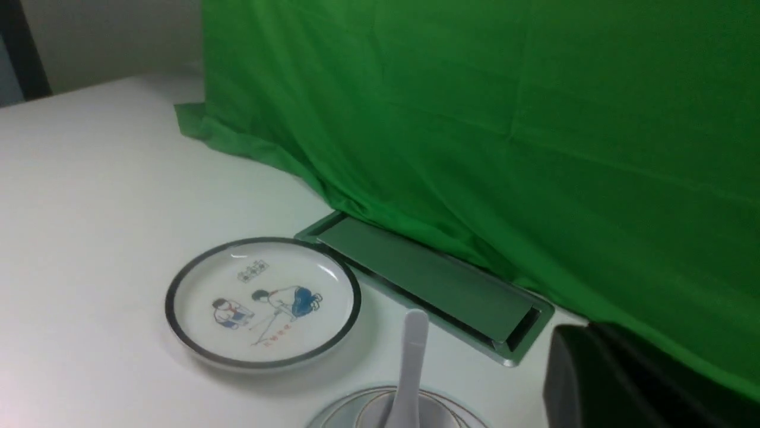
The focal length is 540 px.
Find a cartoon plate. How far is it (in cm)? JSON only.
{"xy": [265, 295], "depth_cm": 56.8}
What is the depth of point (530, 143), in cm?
56.7
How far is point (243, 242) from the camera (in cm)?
60.9
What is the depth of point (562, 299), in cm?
61.3
